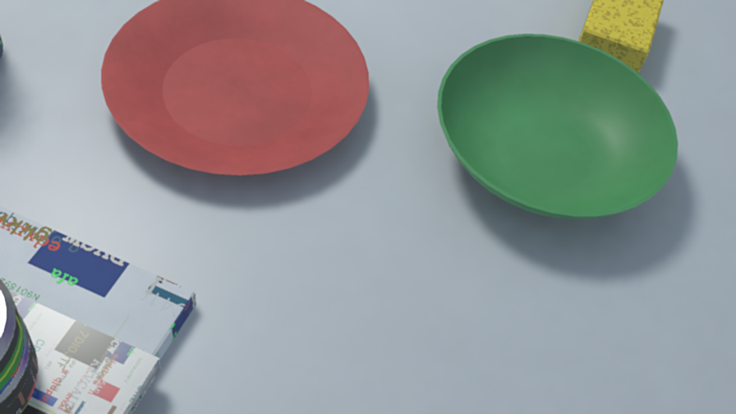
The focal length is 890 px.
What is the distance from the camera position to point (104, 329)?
1.803 ft

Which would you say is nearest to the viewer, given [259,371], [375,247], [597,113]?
[259,371]

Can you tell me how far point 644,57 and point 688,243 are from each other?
0.568 feet

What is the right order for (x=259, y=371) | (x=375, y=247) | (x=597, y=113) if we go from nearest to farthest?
1. (x=259, y=371)
2. (x=375, y=247)
3. (x=597, y=113)

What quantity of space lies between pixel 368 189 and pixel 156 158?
0.158m

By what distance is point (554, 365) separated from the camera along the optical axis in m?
0.589

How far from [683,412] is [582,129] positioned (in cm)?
24.2

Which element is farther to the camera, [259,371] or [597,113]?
[597,113]

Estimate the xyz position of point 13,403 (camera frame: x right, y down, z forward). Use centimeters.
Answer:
(-19.2, 10.7, 48.1)

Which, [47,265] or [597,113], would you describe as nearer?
[47,265]

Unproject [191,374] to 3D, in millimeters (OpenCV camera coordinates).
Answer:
(-110, 105, 555)

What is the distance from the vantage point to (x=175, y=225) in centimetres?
62.0

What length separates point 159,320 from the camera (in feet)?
1.830

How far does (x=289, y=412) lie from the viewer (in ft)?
1.795

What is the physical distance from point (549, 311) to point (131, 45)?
37.7 centimetres

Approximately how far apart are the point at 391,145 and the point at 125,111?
0.660 ft

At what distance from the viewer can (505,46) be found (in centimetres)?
71.6

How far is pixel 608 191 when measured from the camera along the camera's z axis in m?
0.672

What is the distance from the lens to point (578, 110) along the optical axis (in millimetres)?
724

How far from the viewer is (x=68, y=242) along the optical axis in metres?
0.584

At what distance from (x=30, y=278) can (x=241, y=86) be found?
0.227 meters

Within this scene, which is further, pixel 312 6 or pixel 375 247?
pixel 312 6

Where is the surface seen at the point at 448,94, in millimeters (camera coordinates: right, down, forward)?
(62, -87, 682)
